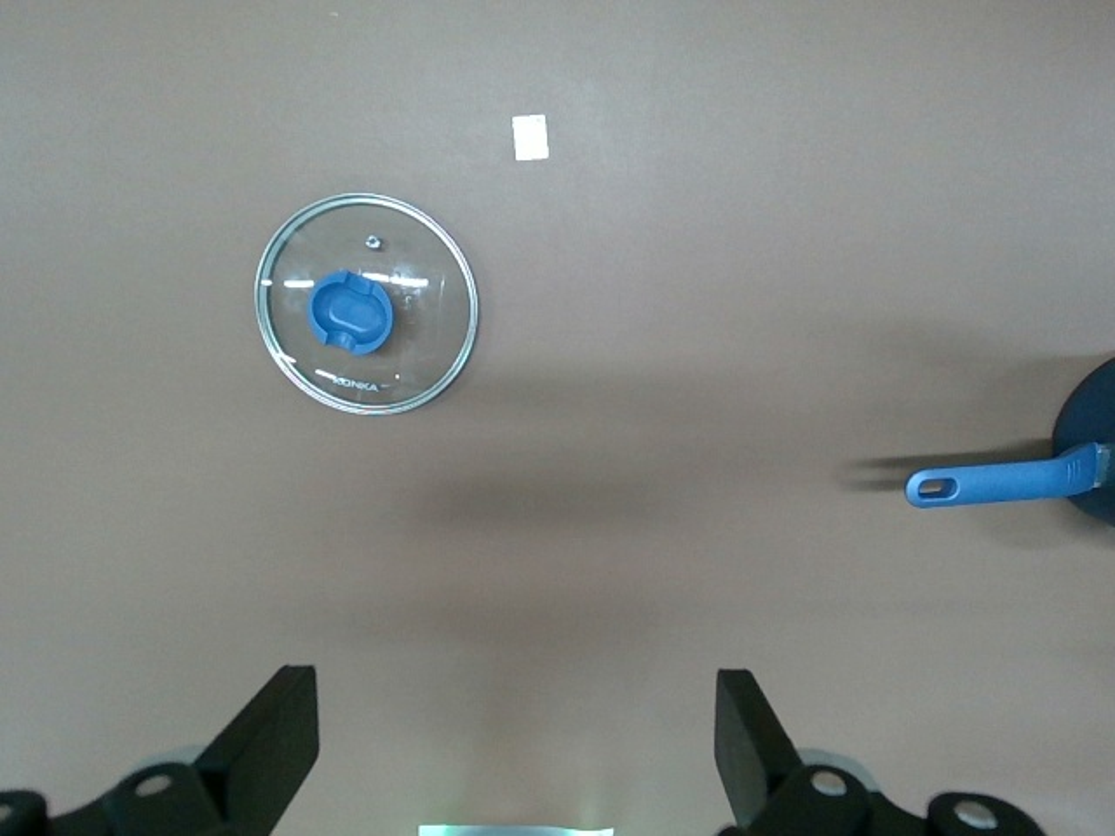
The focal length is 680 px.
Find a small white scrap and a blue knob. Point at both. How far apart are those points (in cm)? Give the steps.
Small white scrap: at (532, 143), depth ~ 50.1 cm
Blue knob: at (351, 312), depth ~ 48.6 cm
Gap in the image plane ~ 18.3 cm
Depth gap = 50.1 - 48.6 = 1.5 cm
Total distance = sqrt(gap in the image plane**2 + depth gap**2) = sqrt(18.3**2 + 1.5**2) = 18.4 cm
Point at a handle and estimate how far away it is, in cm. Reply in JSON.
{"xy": [1070, 474], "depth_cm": 48.8}
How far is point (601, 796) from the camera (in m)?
0.658
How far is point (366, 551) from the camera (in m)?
0.584
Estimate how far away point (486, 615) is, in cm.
60.3
